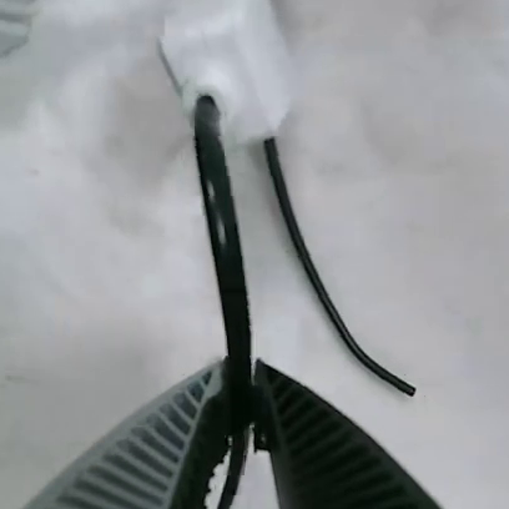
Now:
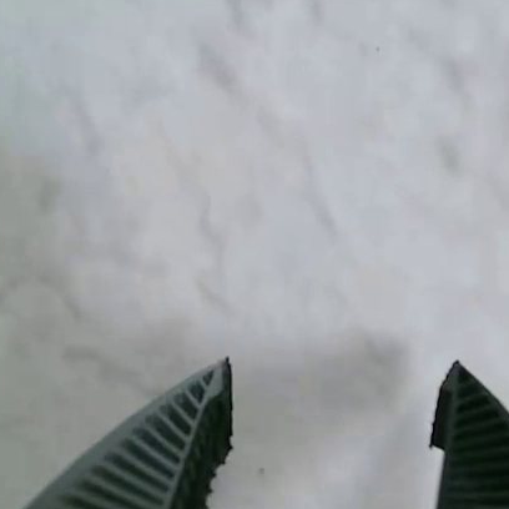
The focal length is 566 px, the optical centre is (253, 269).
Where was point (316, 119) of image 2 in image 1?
[25, 225]
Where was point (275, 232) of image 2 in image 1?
[38, 306]
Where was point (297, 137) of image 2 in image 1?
[20, 241]
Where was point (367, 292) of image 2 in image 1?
[112, 321]
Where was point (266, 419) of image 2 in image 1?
[95, 427]
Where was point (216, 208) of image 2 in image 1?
out of view
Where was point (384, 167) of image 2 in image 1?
[82, 238]
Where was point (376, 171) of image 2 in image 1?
[78, 243]
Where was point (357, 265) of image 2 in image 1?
[98, 306]
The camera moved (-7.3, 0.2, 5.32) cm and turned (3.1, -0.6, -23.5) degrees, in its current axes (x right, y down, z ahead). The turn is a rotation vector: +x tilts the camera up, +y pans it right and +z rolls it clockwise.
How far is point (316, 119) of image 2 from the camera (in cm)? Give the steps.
In image 1: (25, 225)
Lens distortion: small
Without the rotation = (25, 225) rotated by (-3.1, 0.6, 23.5) degrees = (63, 170)
Disparity in x = 63 - 316 = -253 px
Pixels from centre = 63 - 253 = -190 px
Depth = (focal length * move right - pixels from centre * move ahead) / disparity = (566 * (-7.3) - (-190) * 5.32) / (-253) = (-4131.8 - (-1010.8)) / (-253) = -3121 / (-253) = 12.3 cm
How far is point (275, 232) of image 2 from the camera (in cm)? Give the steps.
In image 1: (38, 306)
Lens distortion: small
Without the rotation = (38, 306) rotated by (-3.1, 0.6, 23.5) degrees = (41, 248)
Disparity in x = 41 - 275 = -234 px
Pixels from centre = 41 - 253 = -212 px
Depth = (focal length * move right - pixels from centre * move ahead) / disparity = (566 * (-7.3) - (-212) * 5.32) / (-234) = (-4131.8 - (-1127.84)) / (-234) = -3003.96 / (-234) = 12.8 cm
